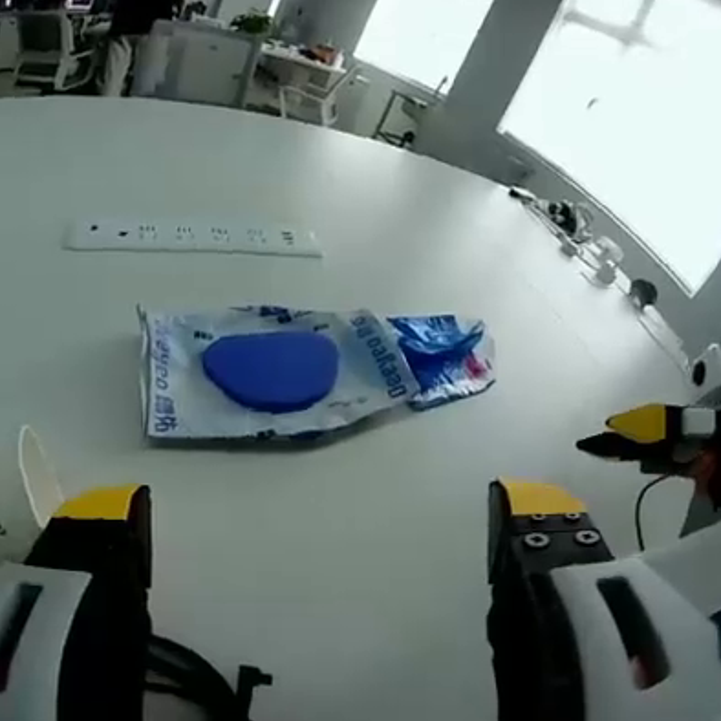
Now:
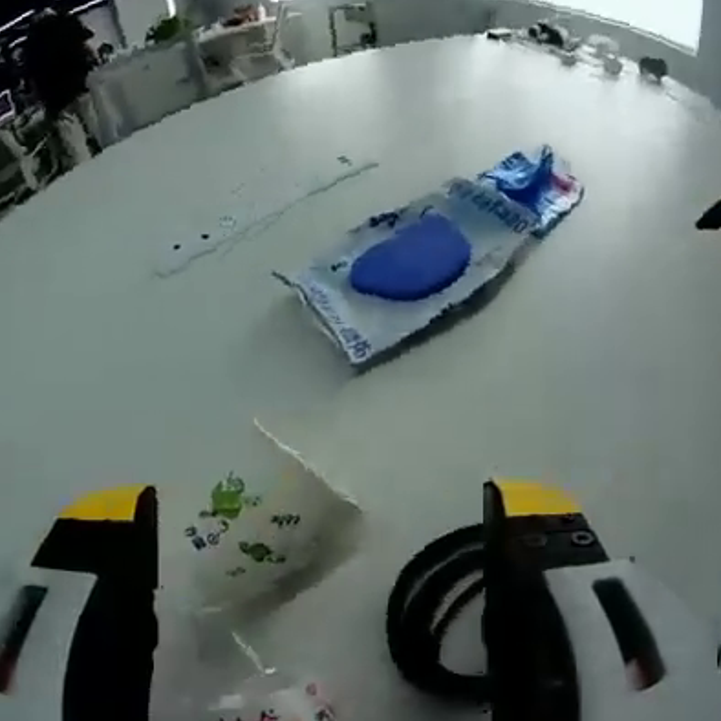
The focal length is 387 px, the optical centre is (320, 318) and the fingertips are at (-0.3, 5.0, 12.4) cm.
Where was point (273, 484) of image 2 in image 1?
out of view
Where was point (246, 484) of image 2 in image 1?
out of view
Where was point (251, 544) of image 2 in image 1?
out of view
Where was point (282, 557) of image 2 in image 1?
out of view
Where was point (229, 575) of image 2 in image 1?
out of view
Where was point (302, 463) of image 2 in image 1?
[26, 489]
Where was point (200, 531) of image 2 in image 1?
out of view
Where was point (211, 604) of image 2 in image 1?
out of view
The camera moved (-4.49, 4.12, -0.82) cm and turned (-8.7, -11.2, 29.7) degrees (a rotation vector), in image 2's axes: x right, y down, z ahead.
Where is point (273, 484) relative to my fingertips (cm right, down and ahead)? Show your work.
In image 1: out of view, so can't triangulate
Depth ≈ 15.9 cm
Right of the camera ≈ -2.1 cm
Down from the camera ≈ 7.3 cm
From the fingertips = (right, down, depth) − fingertips = (-2.1, 7.3, 15.9) − (-0.3, 5.0, 12.4) = (-1.8, 2.3, 3.5) cm
If I closed now, would that point be between the fingertips? no
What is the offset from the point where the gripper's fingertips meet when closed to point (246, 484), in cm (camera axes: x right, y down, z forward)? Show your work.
In image 1: out of view, so can't triangulate
Depth ≈ 16.3 cm
Right of the camera ≈ -3.4 cm
Down from the camera ≈ 7.5 cm
From the fingertips = (right, down, depth) − fingertips = (-3.4, 7.5, 16.3) − (-0.3, 5.0, 12.4) = (-3.1, 2.5, 3.9) cm
If I closed now, would that point be between the fingertips? no
